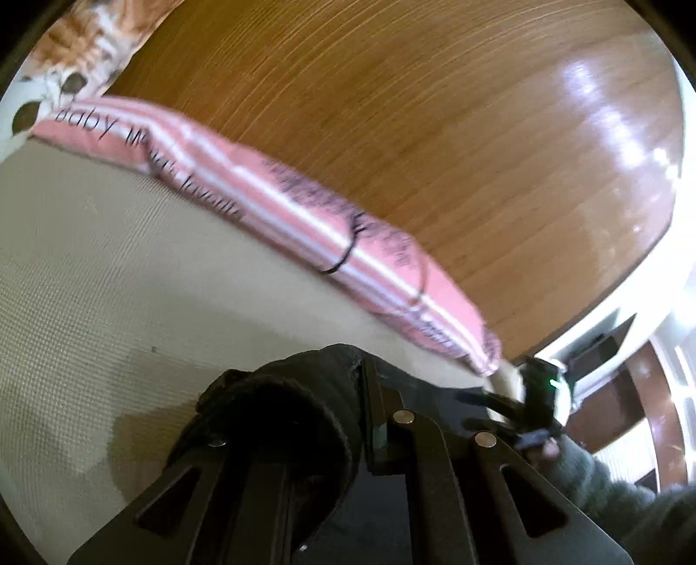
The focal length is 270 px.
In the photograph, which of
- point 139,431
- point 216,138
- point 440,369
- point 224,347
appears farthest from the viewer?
point 440,369

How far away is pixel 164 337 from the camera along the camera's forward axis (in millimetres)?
157

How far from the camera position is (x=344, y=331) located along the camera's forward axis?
0.33 meters

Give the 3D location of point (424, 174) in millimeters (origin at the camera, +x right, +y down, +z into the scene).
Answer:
(140, -225, 456)

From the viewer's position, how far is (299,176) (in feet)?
0.97

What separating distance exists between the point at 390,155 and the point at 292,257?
268 mm

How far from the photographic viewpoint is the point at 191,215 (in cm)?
22.4

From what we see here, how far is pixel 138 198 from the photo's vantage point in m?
0.18

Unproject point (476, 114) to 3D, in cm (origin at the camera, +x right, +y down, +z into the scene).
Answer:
(22.6, -31.9, 36.0)

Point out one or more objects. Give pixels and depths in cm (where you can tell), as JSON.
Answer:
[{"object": "wooden headboard", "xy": [435, 131], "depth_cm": 39.0}, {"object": "mattress", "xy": [109, 283]}, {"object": "pants", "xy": [296, 391]}]

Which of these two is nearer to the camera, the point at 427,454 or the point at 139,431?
the point at 427,454

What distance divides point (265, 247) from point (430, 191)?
0.35m

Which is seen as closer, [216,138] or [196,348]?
[196,348]

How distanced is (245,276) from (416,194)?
14.95 inches

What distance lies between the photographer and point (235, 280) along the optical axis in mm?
235

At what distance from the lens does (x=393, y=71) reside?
1.017 ft

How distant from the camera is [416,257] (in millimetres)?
416

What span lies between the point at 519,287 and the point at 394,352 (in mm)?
561
